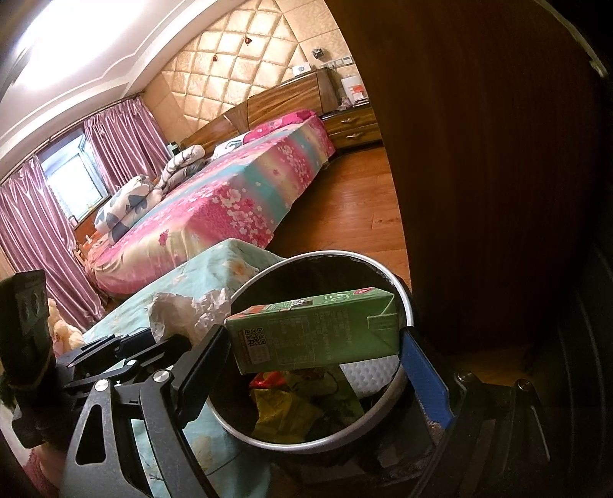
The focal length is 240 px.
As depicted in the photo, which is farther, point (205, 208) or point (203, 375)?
point (205, 208)

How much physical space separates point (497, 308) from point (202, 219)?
0.89 meters

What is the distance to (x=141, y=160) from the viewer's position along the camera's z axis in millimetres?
2245

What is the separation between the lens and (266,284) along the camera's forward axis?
0.872ft

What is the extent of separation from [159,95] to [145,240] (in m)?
2.81

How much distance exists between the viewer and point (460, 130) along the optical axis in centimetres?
20.5

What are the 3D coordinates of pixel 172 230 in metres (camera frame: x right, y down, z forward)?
(-0.491, -0.127, 0.742)

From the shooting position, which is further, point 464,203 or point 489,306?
point 489,306

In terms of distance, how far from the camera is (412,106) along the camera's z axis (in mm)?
207

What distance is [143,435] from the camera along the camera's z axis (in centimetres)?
17.8

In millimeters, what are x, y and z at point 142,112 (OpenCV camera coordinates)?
(-2286, -2079, 2123)

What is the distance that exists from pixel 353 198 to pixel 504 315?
3.719 feet

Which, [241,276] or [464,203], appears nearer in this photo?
[464,203]

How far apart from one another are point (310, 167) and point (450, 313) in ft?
4.42

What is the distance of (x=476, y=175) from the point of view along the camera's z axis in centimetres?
23.5

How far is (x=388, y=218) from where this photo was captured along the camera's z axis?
43.39 inches

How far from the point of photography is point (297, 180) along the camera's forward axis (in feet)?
4.29
